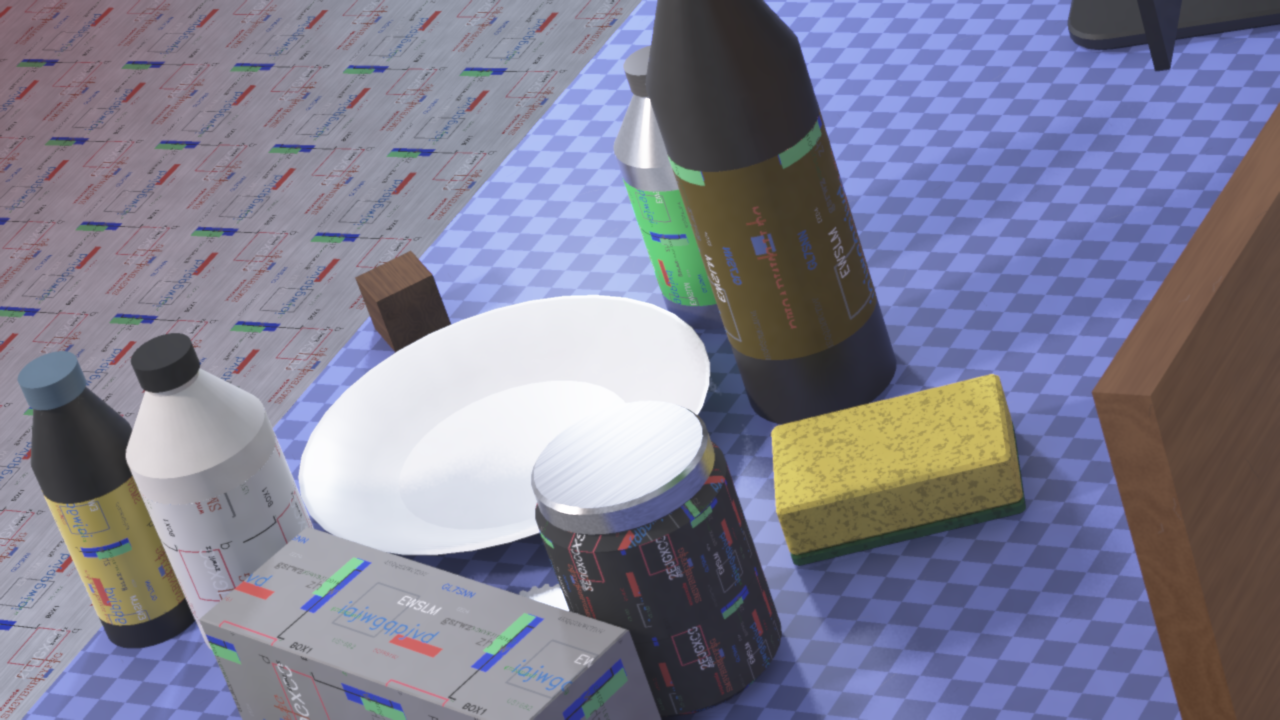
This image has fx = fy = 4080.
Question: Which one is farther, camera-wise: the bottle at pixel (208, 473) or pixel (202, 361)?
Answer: Pixel (202, 361) is farther.

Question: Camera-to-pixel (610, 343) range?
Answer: I'd say 2.09 m.

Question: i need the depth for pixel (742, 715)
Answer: Maybe 1.82 m.

